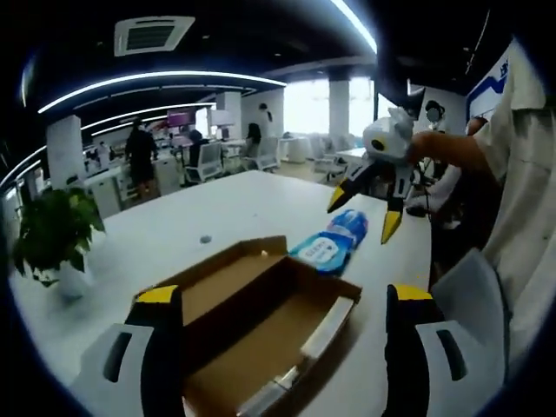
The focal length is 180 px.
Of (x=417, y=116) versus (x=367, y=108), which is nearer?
(x=417, y=116)

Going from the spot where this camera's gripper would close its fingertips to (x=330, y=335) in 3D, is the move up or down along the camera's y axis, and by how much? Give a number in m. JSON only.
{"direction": "down", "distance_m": 0.125}

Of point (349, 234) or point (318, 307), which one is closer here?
point (318, 307)

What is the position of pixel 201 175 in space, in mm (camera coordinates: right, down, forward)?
(-1183, -453, 2405)

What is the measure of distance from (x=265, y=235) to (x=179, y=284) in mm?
296

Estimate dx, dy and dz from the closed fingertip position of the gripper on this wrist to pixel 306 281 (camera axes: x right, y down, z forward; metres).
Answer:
(0.042, 0.090, 0.199)

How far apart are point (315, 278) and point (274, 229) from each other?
29.6 cm

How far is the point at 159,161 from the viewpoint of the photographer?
7.589 feet

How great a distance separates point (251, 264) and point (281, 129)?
567.1cm

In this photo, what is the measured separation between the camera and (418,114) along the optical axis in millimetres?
1169

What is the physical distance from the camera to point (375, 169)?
282 mm

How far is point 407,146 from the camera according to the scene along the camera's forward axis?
0.708 feet

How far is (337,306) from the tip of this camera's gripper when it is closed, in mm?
182

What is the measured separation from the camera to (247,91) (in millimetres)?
5519

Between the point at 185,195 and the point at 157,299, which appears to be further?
the point at 185,195

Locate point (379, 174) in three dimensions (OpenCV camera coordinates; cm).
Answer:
(16.3, -5.6, 28.5)

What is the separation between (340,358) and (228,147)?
373.1 cm

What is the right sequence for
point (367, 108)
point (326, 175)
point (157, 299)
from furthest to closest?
point (367, 108), point (326, 175), point (157, 299)

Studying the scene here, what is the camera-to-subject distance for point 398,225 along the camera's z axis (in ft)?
0.721

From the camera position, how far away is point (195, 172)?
242.0 centimetres

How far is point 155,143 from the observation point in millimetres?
2021

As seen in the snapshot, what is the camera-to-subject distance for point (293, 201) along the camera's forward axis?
792mm

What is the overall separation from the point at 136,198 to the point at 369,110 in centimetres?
538.8

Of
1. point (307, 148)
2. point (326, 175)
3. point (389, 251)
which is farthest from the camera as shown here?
point (307, 148)

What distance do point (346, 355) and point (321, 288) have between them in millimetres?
135

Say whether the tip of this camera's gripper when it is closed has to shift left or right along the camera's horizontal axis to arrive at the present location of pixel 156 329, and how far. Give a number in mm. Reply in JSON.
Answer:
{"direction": "left", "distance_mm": 55}

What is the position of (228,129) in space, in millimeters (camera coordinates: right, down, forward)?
(-1201, -1624, 3507)
